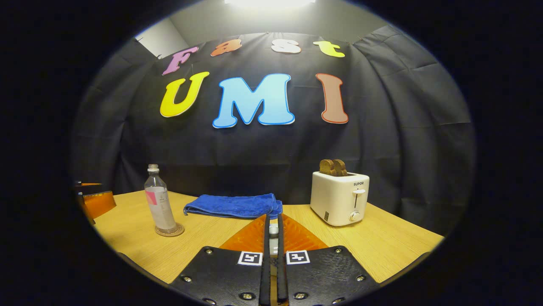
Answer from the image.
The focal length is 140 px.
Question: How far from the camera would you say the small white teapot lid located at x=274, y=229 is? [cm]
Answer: about 10.5 centimeters

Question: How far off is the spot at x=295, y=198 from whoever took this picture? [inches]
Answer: about 21.8 inches

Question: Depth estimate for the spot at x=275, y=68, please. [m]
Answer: about 0.556 meters

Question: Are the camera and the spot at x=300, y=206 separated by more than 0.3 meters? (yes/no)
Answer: yes

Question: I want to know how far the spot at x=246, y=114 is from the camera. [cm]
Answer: about 54.3 centimeters

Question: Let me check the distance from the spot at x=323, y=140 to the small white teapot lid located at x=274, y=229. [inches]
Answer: about 20.8 inches

